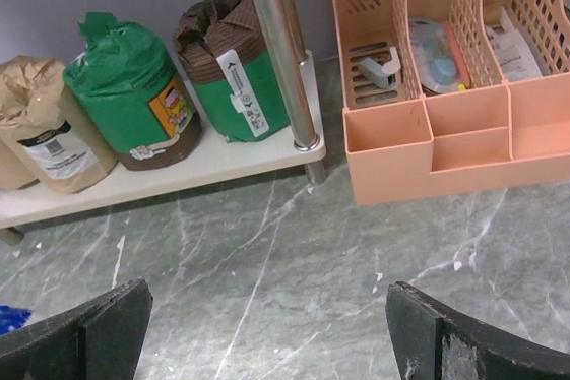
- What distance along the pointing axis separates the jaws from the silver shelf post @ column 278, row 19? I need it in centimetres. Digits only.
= 27
